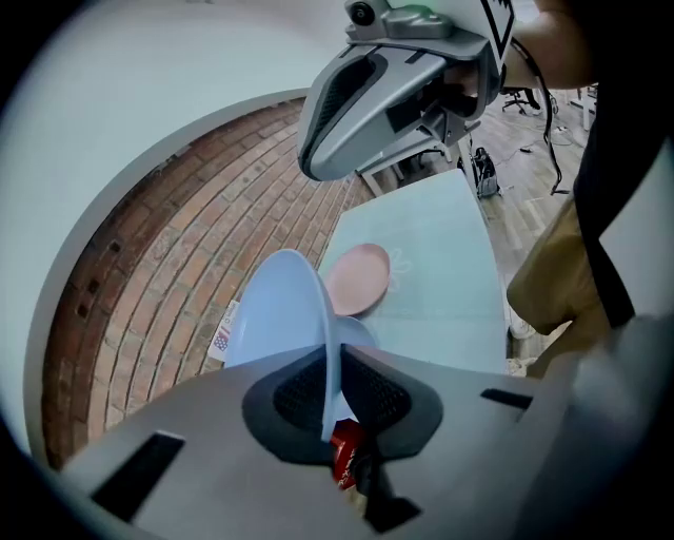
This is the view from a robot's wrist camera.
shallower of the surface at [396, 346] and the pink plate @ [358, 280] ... the surface at [396, 346]
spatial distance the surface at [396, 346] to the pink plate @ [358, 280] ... 264 mm
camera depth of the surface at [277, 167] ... 709 mm
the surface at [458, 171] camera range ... 514 mm
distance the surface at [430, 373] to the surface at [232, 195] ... 736 mm
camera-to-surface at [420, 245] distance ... 471 mm
